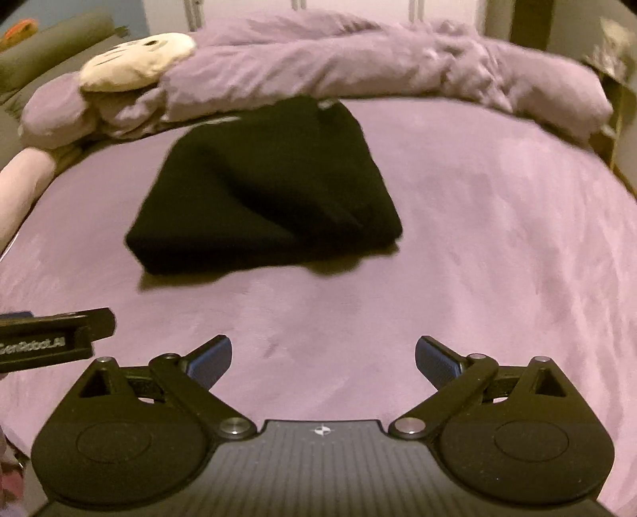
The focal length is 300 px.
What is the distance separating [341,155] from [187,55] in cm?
55.5

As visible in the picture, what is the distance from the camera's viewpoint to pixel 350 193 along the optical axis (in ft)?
0.93

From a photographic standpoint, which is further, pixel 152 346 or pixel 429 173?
pixel 429 173

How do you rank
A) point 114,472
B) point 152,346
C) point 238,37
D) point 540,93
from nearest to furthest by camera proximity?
1. point 114,472
2. point 152,346
3. point 540,93
4. point 238,37

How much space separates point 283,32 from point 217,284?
80.9cm

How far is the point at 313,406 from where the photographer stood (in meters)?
0.22

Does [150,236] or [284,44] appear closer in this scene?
[150,236]

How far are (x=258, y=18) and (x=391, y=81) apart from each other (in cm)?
53.2

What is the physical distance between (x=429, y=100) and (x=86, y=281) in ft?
2.40

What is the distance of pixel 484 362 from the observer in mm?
82

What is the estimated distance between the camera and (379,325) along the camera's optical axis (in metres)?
0.26

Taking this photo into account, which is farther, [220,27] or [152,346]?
[220,27]

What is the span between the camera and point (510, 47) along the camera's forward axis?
467 mm

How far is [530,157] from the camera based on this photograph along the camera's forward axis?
16.52 inches

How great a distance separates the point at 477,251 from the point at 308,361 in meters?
0.22

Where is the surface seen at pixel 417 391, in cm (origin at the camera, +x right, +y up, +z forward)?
(7.7, -9.9, 21.8)

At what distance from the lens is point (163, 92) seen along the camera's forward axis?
510 millimetres

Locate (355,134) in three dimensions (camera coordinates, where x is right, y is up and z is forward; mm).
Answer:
(41, 171, 349)

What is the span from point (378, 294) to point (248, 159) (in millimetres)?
195

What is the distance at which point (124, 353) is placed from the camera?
25.0 cm

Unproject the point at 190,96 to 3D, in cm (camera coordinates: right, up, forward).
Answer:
(-28.4, 37.2, 51.6)

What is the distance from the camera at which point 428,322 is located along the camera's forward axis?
255mm

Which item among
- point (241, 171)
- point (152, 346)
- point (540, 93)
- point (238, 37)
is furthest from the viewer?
point (238, 37)
